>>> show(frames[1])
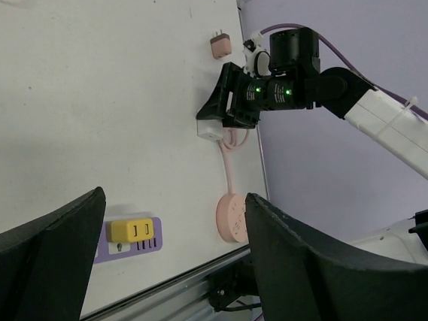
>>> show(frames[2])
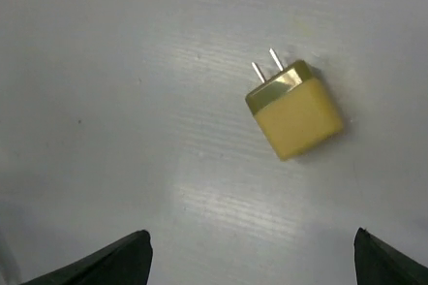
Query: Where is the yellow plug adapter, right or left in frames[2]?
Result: right
